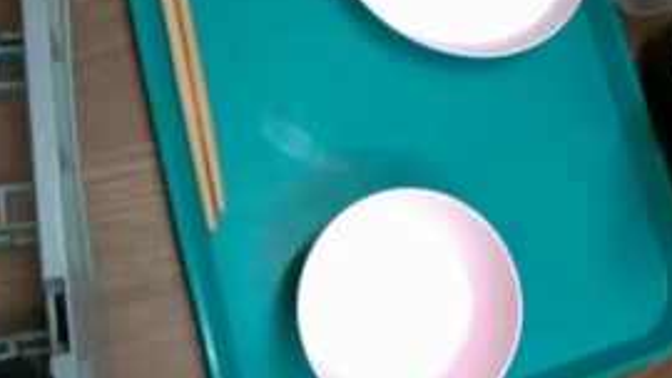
Is it more than 0.2 metres from the camera to the point at x=399, y=150? Yes.
Tell me the distance from the viewpoint to the point at x=240, y=28. Tell me briefly. The scene depth at the point at x=240, y=28 is 0.473 metres.
Please determine how far apart the point at x=240, y=28 and the point at x=342, y=317 are. Use a full sentence. A straight line from the point at x=240, y=28 to the point at x=342, y=317 would be 0.174 metres long.
